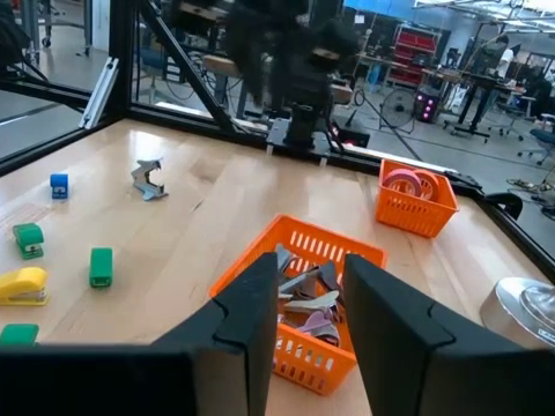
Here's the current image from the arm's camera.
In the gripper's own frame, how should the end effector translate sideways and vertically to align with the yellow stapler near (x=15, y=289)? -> Move the gripper 20.3 centimeters to the left and 9.5 centimeters down.
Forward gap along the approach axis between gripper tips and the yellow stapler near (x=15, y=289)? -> The yellow stapler near (x=15, y=289) is 13.6 centimeters ahead.
